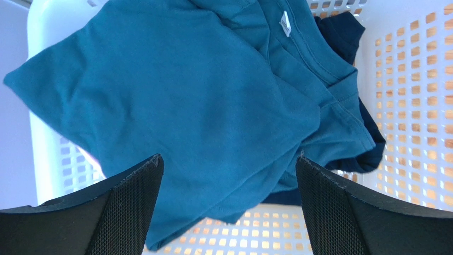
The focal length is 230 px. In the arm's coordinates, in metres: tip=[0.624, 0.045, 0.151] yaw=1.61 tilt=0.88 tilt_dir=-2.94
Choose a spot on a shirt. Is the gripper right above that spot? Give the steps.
Shirt: at (228, 159)
Spot straight below the gripper: (245, 147)
Gap right in the picture ≈ -0.016 m
Gap up in the picture ≈ -0.012 m
Picture right, in the arm's axes = (cos(yaw), sin(yaw)) = (cos(1.61), sin(1.61)) = (-0.039, 0.999)
Picture up, in the arm's axes = (-sin(yaw), cos(yaw)) = (-0.999, -0.039)
Move = gap right * picture right + gap up * picture up = -0.016 * (-0.039, 0.999) + (-0.012) * (-0.999, -0.039) = (0.013, -0.016) m
Target = tip + move = (0.624, 0.045) + (0.013, -0.016) = (0.637, 0.029) m
Distance to move = sqrt(0.013^2 + (-0.016)^2) = 0.021 m
Lined up (within 0.02 m)? 0.021 >= 0.02, so no
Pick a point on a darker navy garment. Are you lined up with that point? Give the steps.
Darker navy garment: at (340, 26)
Spot straight below the gripper: (245, 147)
Gap right in the picture ≈ 0.093 m
Gap up in the picture ≈ 0.122 m
Picture right, in the arm's axes = (cos(yaw), sin(yaw)) = (cos(1.61), sin(1.61)) = (-0.039, 0.999)
Picture up, in the arm's axes = (-sin(yaw), cos(yaw)) = (-0.999, -0.039)
Move = gap right * picture right + gap up * picture up = 0.093 * (-0.039, 0.999) + 0.122 * (-0.999, -0.039) = (-0.126, 0.088) m
Target = tip + move = (0.624, 0.045) + (-0.126, 0.088) = (0.498, 0.133) m
Distance to move = sqrt((-0.126)^2 + 0.088^2) = 0.154 m
Lined up (within 0.02 m)? 0.154 >= 0.02, so no
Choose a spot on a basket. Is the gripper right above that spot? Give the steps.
Basket: at (409, 79)
Spot straight below the gripper: (245, 147)
Gap right in the picture ≈ 0.146 m
Gap up in the picture ≈ 0.064 m
Picture right, in the arm's axes = (cos(yaw), sin(yaw)) = (cos(1.61), sin(1.61)) = (-0.039, 0.999)
Picture up, in the arm's axes = (-sin(yaw), cos(yaw)) = (-0.999, -0.039)
Move = gap right * picture right + gap up * picture up = 0.146 * (-0.039, 0.999) + 0.064 * (-0.999, -0.039) = (-0.070, 0.143) m
Target = tip + move = (0.624, 0.045) + (-0.070, 0.143) = (0.554, 0.188) m
Distance to move = sqrt((-0.070)^2 + 0.143^2) = 0.159 m
Lined up (within 0.02 m)? 0.159 >= 0.02, so no
